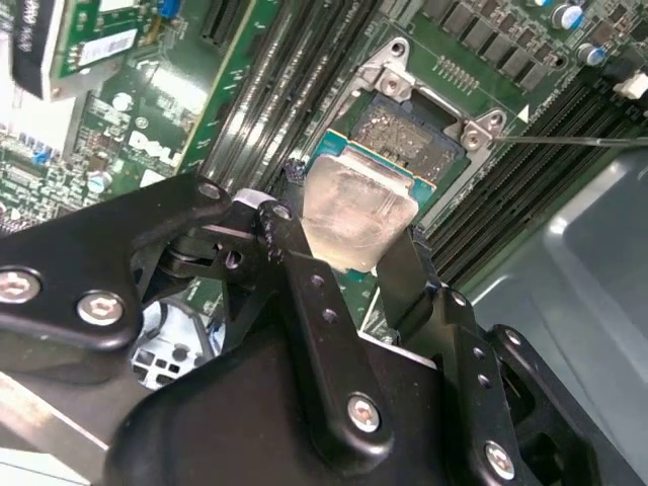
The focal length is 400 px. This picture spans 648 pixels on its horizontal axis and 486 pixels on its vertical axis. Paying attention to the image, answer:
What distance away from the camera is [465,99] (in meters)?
0.18

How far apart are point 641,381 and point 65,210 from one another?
272 mm

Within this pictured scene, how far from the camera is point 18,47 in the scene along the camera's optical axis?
106mm

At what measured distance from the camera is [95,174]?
7.90 inches

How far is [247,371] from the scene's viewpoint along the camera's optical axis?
6.7 cm

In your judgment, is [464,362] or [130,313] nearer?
[130,313]

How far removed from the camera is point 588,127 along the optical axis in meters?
0.18

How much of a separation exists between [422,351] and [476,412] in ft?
0.10

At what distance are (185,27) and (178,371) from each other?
225mm

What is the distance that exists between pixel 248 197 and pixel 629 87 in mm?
155

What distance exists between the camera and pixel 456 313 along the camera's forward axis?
112 millimetres

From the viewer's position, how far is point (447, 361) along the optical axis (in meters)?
0.09

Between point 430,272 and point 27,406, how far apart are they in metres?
0.11

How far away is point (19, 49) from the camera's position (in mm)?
106

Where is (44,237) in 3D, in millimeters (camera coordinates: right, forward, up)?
(-47, 67, 1)

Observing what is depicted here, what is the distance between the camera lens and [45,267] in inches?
2.43

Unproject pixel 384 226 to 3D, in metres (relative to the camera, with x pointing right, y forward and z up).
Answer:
(0.023, 0.148, 0.005)

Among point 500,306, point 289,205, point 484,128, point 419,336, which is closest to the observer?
point 419,336

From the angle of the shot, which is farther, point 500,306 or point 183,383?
point 500,306

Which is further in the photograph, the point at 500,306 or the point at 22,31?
the point at 500,306

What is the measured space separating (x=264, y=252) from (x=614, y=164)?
0.609 feet

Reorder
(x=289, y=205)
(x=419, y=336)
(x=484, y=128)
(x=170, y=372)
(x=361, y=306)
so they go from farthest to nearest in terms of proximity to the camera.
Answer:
(x=170, y=372) > (x=361, y=306) > (x=484, y=128) > (x=289, y=205) > (x=419, y=336)

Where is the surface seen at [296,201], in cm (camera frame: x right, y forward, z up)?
(-0.9, 13.5, 1.3)
